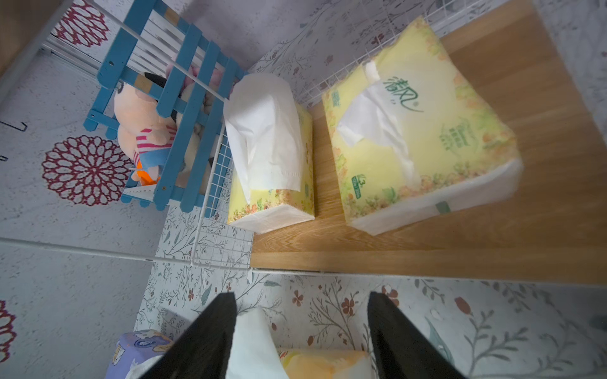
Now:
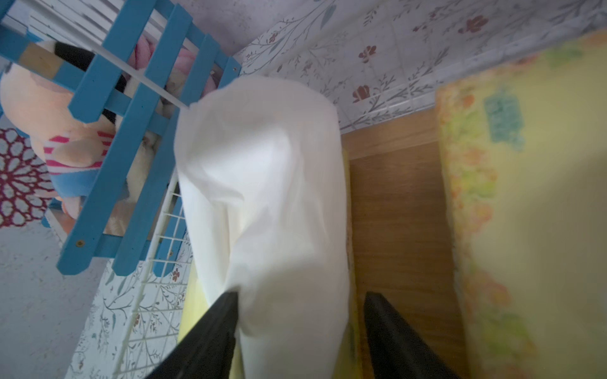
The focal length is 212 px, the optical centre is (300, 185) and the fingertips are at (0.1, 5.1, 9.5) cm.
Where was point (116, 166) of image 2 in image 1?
[180, 144]
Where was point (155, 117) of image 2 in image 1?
[200, 114]
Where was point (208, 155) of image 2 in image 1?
[238, 113]
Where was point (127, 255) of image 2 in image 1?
[188, 200]
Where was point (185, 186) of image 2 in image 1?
[229, 128]
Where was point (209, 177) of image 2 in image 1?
[238, 123]
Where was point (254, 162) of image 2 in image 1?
[257, 114]
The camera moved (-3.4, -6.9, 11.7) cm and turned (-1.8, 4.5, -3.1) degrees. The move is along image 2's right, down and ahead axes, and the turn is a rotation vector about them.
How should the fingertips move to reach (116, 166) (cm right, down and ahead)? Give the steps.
Same point in image 1: (180, 144)
Lens distortion: small
Without the rotation = (180, 144) rotated by (1.8, -4.5, 3.1) degrees = (159, 128)
Disparity in x = 159 - 116 = 43 px
Pixels from centre = 159 - 300 = -141 px
Depth = (focal length × move right - pixels from centre × move ahead) / disparity = (212 × (-3.4) - (-141) × 11.7) / 43 = (-720.8 - (-1649.7)) / 43 = 928.9 / 43 = 21.6 cm
Right of the camera = (x - centre x) × depth / focal length = (116 - 300) × 21.6 / 212 = -18.7 cm
Down from the camera = (y - centre y) × depth / focal length = (166 - 185) × 21.6 / 212 = -1.9 cm
Offset = (right, down, depth) - fingertips = (-18.7, -1.9, 21.6) - (0.1, 5.1, 9.5) = (-18.8, -7.0, 12.1) cm
Between the fingers? no
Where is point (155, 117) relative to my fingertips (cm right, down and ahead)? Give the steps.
Same point in image 1: (200, 114)
Lens distortion: small
Without the rotation = (200, 114) rotated by (1.8, -4.5, 3.1) degrees = (182, 97)
Disparity in x = 182 - 155 = 27 px
Pixels from centre = 182 - 300 = -118 px
Depth = (focal length × move right - pixels from centre × move ahead) / disparity = (212 × (-3.4) - (-118) × 11.7) / 27 = (-720.8 - (-1380.6)) / 27 = 659.8 / 27 = 24.4 cm
Right of the camera ≈ -16.7 cm
Down from the camera ≈ -7.3 cm
Offset = (right, down, depth) - fingertips = (-16.7, -7.3, 24.4) - (0.1, 5.1, 9.5) = (-16.8, -12.4, 14.9) cm
Between the fingers? no
